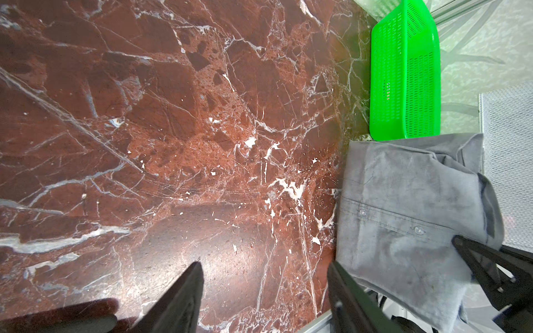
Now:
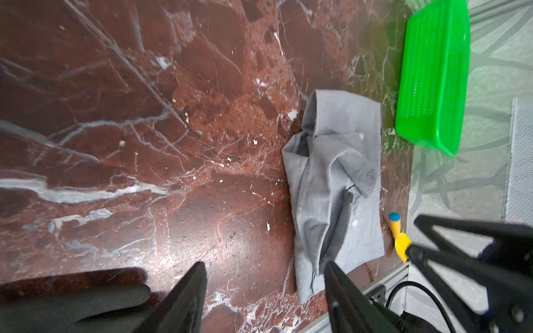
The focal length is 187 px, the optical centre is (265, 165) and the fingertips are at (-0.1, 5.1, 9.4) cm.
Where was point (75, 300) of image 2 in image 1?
out of view
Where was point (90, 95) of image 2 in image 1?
[53, 162]
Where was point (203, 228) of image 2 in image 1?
[167, 257]
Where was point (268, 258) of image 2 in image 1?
[237, 277]
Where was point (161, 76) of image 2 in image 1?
[115, 134]
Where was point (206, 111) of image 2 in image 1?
[160, 156]
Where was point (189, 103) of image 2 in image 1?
[144, 152]
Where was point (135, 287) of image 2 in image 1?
[101, 317]
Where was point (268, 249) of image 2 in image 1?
[236, 269]
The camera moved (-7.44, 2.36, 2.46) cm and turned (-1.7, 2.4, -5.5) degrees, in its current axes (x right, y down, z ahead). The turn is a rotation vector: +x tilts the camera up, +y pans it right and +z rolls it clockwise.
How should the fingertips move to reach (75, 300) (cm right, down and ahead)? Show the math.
Same point in image 1: out of view, so can't triangulate
Depth ~ 13.8 cm
Right of the camera ~ -14.1 cm
Down from the camera ~ 9.3 cm
From the fingertips = (right, down, depth) - fingertips = (-14.1, 9.3, 13.8) - (-0.1, 5.1, 9.4) = (-14.0, 4.2, 4.4) cm
Between the fingers? no
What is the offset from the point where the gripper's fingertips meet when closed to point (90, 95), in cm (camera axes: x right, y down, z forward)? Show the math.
Same point in image 1: (53, 162)
Lens distortion: small
Corrected for the turn = (53, 162) rotated by (1.7, -2.4, 5.5) degrees = (35, 134)
Parallax in x = 35 - 90 = -55 px
Pixels from centre = 35 - 265 = -230 px
Depth = (focal length * move right - pixels from centre * move ahead) / parallax = (187 * (-7.44) - (-230) * 2.46) / (-55) = (-1391.28 - (-565.8)) / (-55) = -825.48 / (-55) = 15.0 cm
Right of the camera ~ -14.0 cm
Down from the camera ~ -5.3 cm
From the fingertips = (right, down, depth) - fingertips = (-14.0, -5.3, 15.0) - (-0.1, 5.1, 9.4) = (-13.9, -10.4, 5.6) cm
Between the fingers? no
